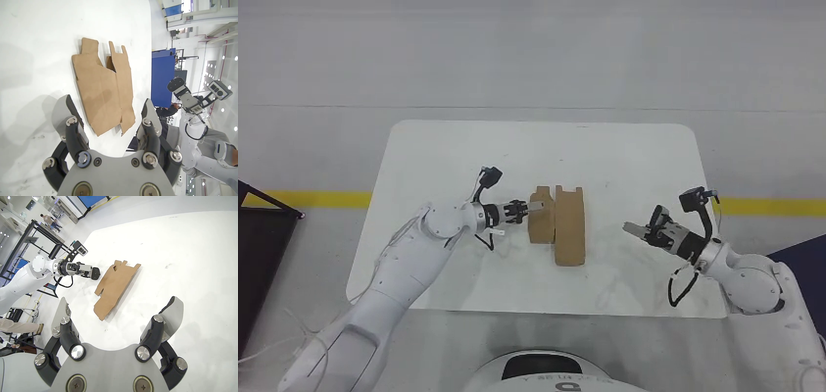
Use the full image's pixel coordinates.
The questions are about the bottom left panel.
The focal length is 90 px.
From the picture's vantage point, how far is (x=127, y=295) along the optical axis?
0.309 meters

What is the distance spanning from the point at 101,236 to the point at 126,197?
8.756 feet

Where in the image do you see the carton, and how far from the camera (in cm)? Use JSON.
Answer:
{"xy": [114, 284], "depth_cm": 33.7}

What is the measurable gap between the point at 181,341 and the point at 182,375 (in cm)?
15.5

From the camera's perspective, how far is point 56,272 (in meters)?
0.372

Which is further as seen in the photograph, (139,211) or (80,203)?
(80,203)

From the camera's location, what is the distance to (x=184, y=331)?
0.605ft

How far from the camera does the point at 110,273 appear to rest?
1.239 ft

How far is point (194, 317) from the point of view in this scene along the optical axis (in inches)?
7.18

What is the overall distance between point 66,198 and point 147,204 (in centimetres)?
351.6

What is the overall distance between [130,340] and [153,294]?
144 millimetres

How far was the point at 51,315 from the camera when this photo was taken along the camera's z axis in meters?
2.238

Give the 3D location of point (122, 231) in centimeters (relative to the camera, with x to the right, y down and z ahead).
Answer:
(4.8, -34.6, 47.7)

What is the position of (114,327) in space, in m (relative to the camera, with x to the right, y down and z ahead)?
(0.002, 0.107, 0.294)

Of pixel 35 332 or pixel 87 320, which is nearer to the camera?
pixel 87 320

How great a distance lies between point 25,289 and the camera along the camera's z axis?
0.397 m

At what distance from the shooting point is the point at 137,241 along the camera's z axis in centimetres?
37.7

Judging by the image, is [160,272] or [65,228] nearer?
[160,272]
